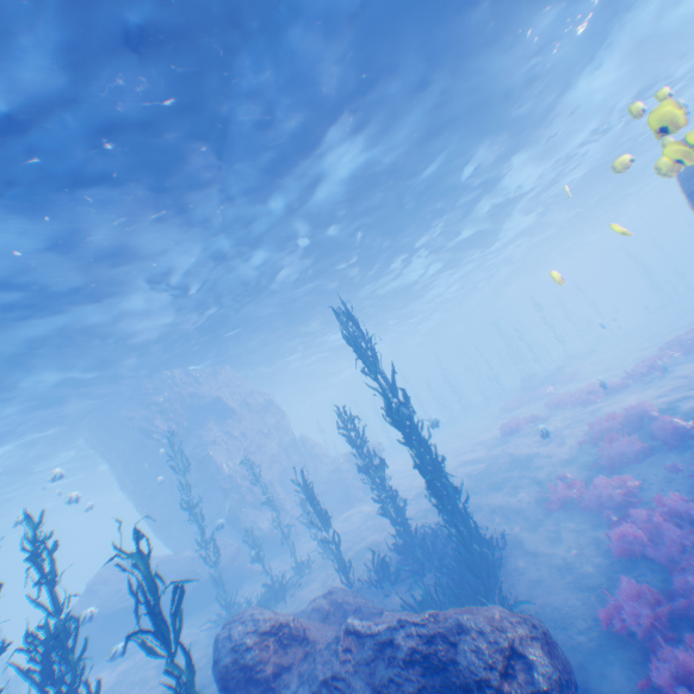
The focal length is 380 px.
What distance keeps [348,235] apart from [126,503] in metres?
82.9

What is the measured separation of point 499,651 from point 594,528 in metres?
7.06

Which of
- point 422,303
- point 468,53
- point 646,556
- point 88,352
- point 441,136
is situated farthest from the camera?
point 422,303

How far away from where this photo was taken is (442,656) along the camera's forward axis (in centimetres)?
586

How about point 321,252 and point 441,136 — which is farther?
point 321,252

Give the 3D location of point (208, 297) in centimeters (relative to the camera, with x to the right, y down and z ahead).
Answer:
(-666, -239, 1806)

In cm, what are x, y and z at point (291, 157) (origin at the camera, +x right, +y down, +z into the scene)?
(-185, -626, 1243)

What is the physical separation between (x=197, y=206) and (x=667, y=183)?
5616 cm

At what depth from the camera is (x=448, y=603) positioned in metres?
9.58

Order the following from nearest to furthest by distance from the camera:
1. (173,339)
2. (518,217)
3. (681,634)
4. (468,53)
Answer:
(681,634) < (468,53) < (173,339) < (518,217)

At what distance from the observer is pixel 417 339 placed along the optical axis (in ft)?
209

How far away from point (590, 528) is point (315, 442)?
67.9 feet

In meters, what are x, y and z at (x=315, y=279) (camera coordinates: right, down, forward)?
(-1.87, -3.96, 22.16)

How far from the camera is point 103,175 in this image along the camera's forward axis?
32.0ft

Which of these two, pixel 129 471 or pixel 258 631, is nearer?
pixel 258 631

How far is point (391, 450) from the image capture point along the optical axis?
46.4 meters

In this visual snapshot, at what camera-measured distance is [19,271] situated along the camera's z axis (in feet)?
36.9

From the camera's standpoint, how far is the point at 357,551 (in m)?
15.2

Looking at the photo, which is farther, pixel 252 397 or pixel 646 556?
pixel 252 397

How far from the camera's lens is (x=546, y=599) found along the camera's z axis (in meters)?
9.24

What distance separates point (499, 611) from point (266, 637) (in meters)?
4.36

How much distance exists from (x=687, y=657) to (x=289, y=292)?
65.0ft

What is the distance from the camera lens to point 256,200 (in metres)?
13.5
